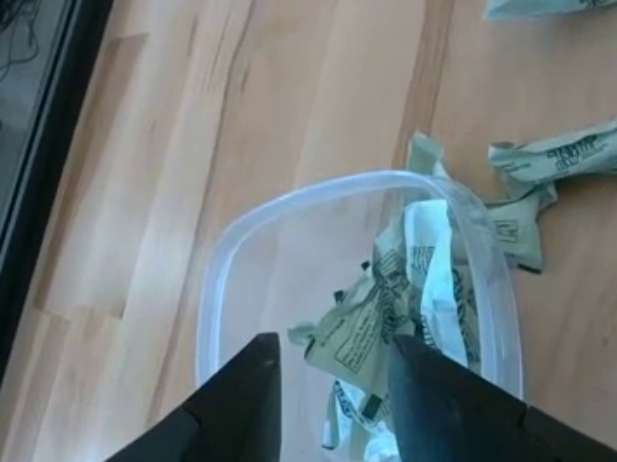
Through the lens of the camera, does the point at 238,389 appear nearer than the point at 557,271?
Yes

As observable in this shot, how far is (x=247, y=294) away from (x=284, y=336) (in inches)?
1.07

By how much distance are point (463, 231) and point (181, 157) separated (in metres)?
0.186

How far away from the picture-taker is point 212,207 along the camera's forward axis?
261mm

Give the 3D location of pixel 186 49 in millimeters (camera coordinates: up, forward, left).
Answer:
(97, 304, 66)

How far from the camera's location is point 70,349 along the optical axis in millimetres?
297

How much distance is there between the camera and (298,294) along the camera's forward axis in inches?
8.68

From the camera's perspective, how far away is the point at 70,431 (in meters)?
0.279

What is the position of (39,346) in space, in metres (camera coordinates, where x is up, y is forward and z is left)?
(-0.067, 0.316, 0.157)

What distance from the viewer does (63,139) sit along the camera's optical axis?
0.348 m

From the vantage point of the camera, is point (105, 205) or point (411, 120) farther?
point (105, 205)

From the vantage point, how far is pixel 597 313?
0.524 ft

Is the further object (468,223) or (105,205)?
(105,205)

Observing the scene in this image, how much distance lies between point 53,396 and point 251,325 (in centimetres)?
14.3

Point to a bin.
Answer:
(244,264)

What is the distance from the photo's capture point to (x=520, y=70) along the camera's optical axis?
19.3 centimetres

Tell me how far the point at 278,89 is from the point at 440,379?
19.5 centimetres

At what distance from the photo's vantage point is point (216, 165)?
267mm
